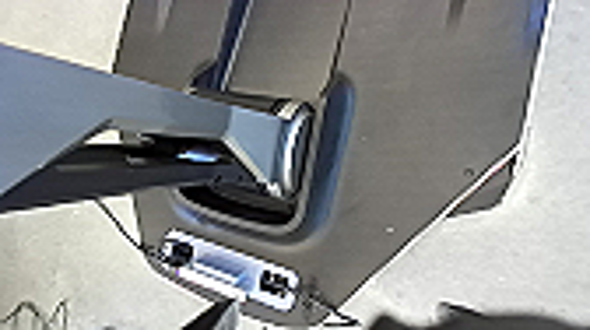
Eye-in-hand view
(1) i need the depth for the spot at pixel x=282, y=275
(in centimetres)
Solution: 41.5 cm.
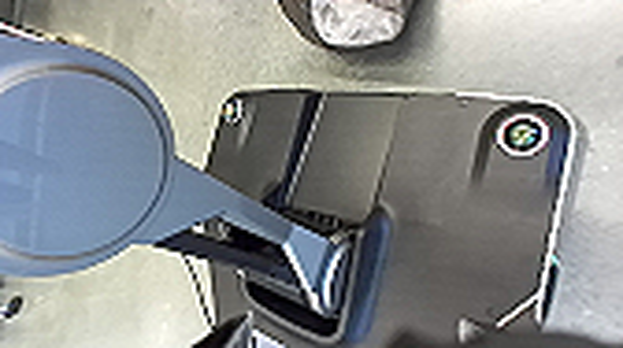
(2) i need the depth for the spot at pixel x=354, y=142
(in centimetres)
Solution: 61.4 cm.
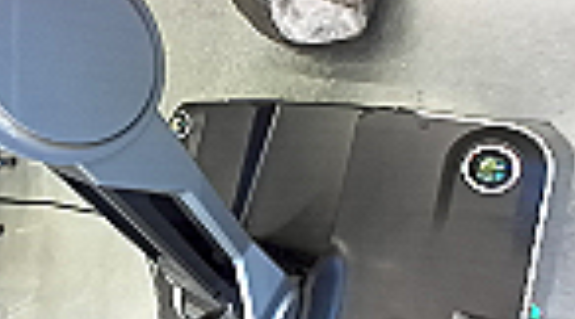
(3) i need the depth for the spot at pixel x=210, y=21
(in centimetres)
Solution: 106.5 cm.
